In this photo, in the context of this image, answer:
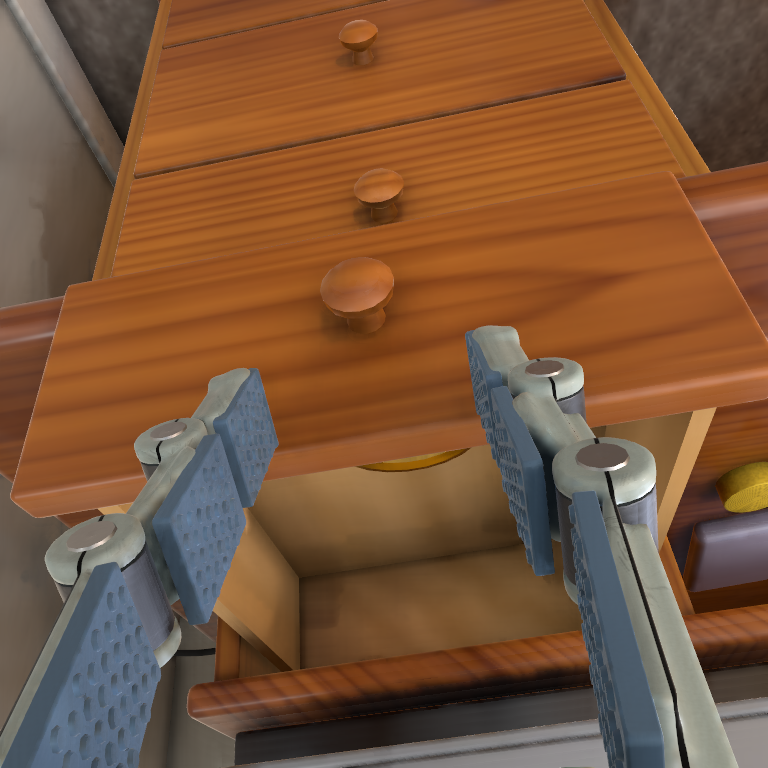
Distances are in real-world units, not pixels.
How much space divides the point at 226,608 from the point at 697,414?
246 mm

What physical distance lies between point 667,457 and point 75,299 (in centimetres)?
24.3

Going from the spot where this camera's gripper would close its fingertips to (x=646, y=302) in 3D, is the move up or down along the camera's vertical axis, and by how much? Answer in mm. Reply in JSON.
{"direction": "up", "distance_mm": 35}

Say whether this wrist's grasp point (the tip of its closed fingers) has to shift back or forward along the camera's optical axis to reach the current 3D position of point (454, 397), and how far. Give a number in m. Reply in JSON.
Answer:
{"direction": "forward", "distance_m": 0.035}

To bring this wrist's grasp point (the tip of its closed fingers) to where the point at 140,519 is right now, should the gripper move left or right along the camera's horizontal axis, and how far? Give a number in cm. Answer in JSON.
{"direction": "left", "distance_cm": 4.0}

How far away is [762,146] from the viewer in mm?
1092

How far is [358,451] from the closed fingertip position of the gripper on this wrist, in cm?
3.8

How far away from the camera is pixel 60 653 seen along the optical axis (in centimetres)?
9.1

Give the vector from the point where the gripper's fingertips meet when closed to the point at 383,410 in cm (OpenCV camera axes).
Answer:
(0.4, -0.1, 3.7)

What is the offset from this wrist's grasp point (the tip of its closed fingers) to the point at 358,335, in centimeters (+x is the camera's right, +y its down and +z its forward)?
(-0.4, -2.6, 5.7)

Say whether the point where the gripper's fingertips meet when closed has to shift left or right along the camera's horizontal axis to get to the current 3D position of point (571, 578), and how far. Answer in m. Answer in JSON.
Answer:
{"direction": "right", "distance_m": 0.036}

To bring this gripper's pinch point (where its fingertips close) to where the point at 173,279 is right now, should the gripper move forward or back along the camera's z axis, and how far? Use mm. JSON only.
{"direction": "forward", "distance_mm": 89}

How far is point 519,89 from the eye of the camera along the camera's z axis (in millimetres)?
473

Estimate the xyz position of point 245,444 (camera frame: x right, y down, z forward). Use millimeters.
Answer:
(-34, 15, 165)

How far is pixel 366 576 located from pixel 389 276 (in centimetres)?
33.5

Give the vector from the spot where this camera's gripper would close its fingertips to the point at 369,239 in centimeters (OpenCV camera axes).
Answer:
(-0.1, -6.3, 8.4)

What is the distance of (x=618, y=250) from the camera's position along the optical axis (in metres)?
0.230

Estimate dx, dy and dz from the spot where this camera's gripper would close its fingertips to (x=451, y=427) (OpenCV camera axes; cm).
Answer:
(2.4, 0.3, 3.1)

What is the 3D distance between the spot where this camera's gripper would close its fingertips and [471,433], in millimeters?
46

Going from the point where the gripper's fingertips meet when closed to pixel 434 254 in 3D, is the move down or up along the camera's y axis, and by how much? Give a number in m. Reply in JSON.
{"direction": "up", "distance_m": 0.056}
